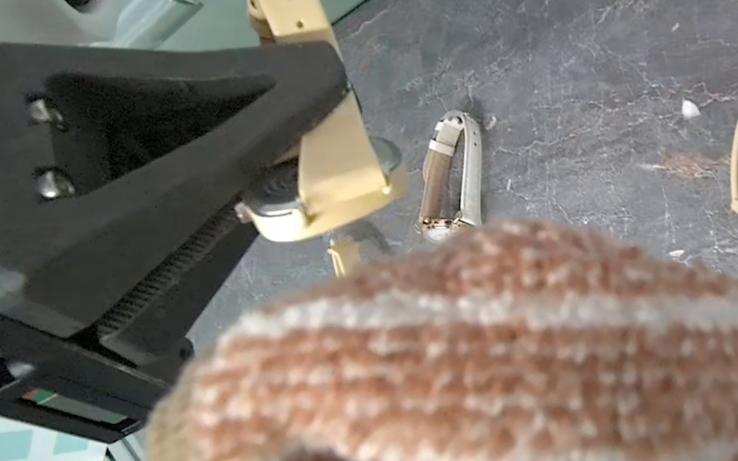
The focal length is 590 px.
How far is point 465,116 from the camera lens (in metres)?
0.306

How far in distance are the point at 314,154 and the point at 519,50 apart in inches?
6.40

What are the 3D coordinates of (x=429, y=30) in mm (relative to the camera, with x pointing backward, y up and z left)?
(-333, 102, -36)

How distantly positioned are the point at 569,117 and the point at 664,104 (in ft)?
0.149

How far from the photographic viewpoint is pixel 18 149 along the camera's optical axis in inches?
5.91

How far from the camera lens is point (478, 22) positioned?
1.016 feet

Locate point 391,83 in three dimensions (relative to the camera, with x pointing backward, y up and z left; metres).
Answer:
(-0.349, 0.078, -0.016)

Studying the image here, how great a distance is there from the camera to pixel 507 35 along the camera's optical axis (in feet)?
0.971

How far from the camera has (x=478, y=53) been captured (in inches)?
12.11

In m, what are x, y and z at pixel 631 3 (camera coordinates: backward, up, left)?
(-0.248, 0.096, -0.117)

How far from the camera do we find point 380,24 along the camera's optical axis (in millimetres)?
362

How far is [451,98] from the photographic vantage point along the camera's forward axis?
1.042 feet

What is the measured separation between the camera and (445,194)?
311 millimetres

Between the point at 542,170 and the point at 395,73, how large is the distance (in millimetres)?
115

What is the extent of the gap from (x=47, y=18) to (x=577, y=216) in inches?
7.49

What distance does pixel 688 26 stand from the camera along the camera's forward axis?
8.99 inches
